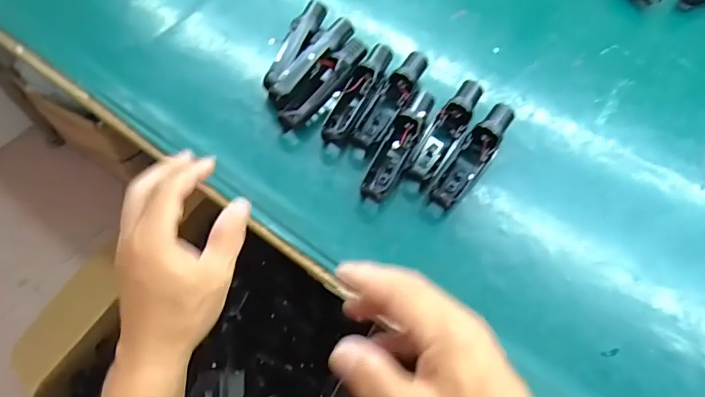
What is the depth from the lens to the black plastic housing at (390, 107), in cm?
45.4
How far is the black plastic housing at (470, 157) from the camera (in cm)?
42.7
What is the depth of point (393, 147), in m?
0.413
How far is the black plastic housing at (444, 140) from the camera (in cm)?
43.9
